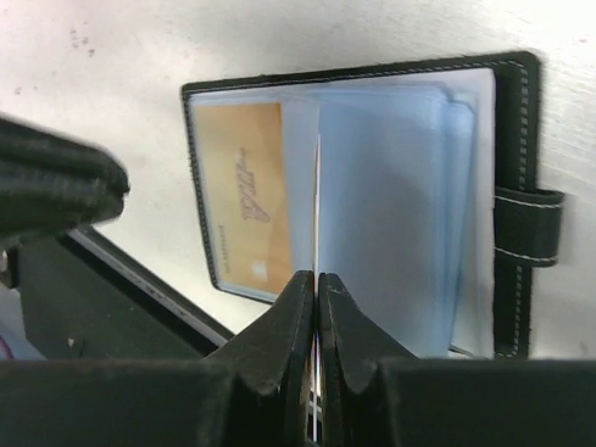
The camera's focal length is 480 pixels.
### does the card holder located at (389, 212) sit closer to the lens than the point at (389, 397) does
Answer yes or no.
no

### Camera-to-gold card located at (243, 194) range? Report lengths in millimetres. Reply in plain English.
The gold card located at (243, 194) appears at a camera distance of 224 mm.

### Estimate, in the real 3D scene, the distance from the point at (477, 31) to the gold card located at (243, 194). Report lengths in millimetres. Reply in plain English.
The actual distance between the point at (477, 31) and the gold card located at (243, 194) is close to 123 mm.

### Please determine whether the point at (386, 171) is closer to the camera than the point at (151, 218). Answer yes or no.
yes

### distance camera the point at (477, 31)
Report lengths in millimetres. Reply in plain English.
The image puts the point at (477, 31) at a depth of 143 mm.

### What is the depth value of the point at (268, 66)? Report lengths in millimetres. Reply in plain English.
The point at (268, 66) sits 196 mm from the camera.

### Depth estimate for the point at (15, 45), please. Report lengths in millimetres. Reply in plain English.
Seen from the camera, the point at (15, 45) lies at a depth of 321 mm.

